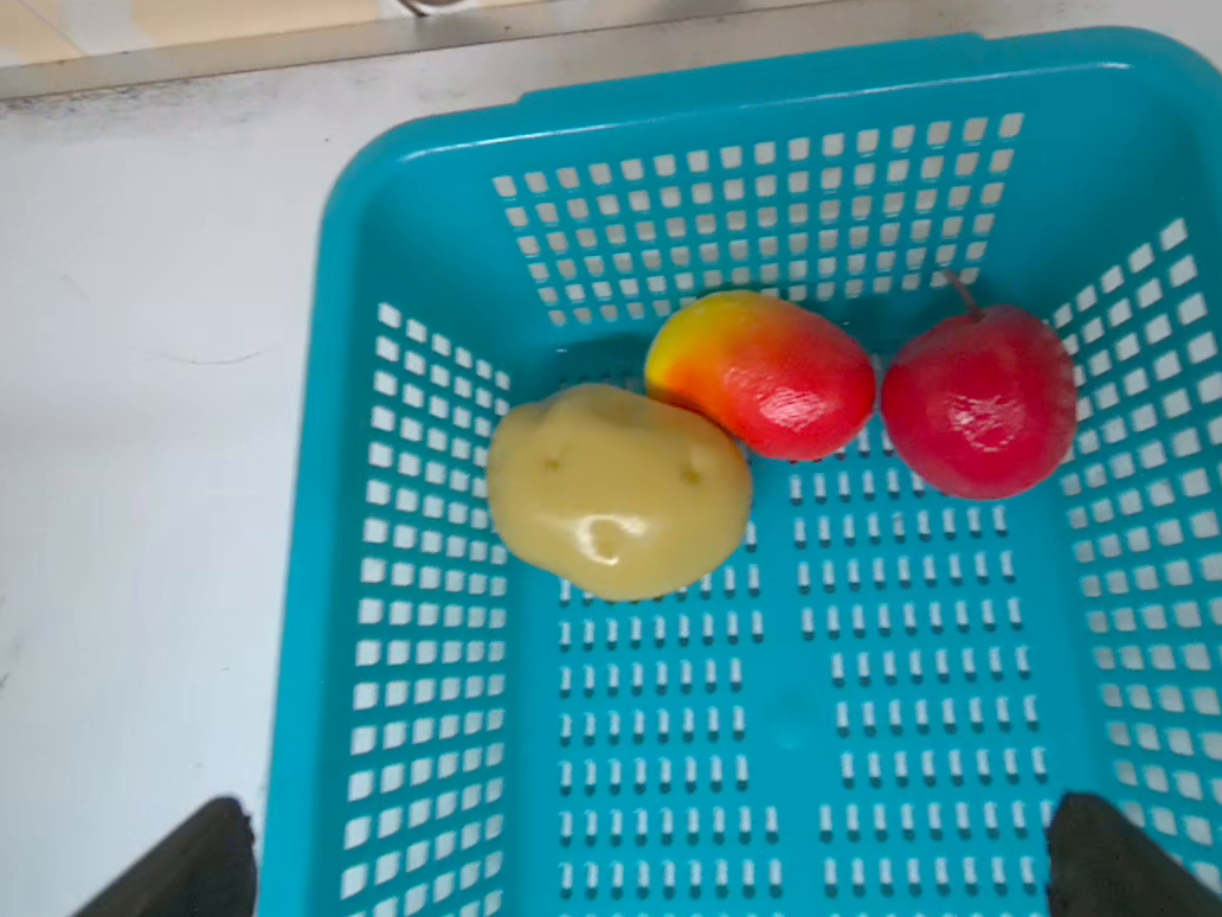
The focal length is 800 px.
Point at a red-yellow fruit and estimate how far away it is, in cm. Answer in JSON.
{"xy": [754, 363], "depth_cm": 27.5}
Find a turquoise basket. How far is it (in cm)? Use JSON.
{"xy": [651, 871], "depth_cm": 27.4}
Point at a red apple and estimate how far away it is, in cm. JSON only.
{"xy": [975, 397], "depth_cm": 25.3}
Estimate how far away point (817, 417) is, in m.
0.27
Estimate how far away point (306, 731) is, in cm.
20.3
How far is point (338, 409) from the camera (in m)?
0.23
